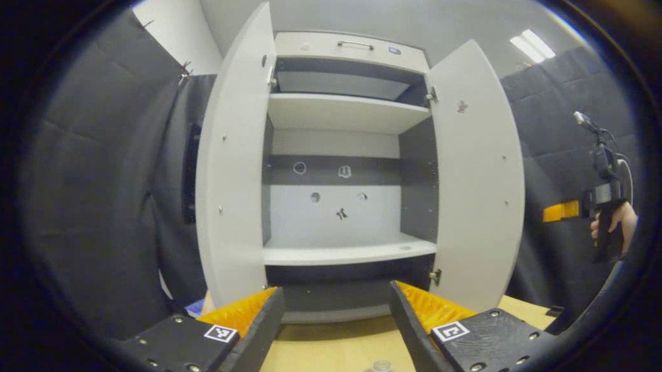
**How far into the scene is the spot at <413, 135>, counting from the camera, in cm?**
Roughly 64.2 cm

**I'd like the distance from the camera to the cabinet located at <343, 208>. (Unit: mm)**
Roughly 736 mm

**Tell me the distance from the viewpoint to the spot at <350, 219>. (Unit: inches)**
Roughly 29.2 in

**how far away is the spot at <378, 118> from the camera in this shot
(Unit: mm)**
Roughly 590 mm

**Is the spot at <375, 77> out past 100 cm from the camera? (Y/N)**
N

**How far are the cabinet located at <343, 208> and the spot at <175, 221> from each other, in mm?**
Roughly 821 mm

